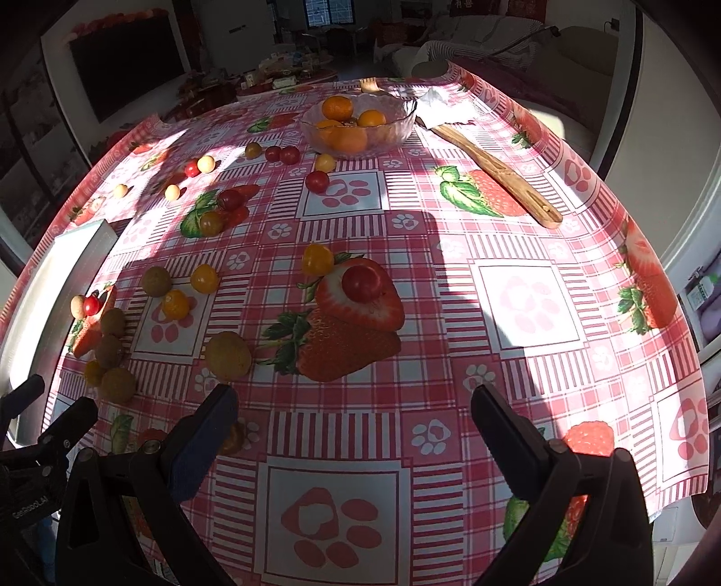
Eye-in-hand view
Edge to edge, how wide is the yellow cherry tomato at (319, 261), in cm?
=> It measures about 2.0cm.
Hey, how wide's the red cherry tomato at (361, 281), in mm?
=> The red cherry tomato at (361, 281): about 22mm.
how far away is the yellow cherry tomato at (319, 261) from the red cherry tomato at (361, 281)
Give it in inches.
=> I get 1.3in.
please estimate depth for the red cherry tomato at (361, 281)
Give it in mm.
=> Roughly 150mm.
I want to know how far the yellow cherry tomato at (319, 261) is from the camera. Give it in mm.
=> Approximately 165mm.
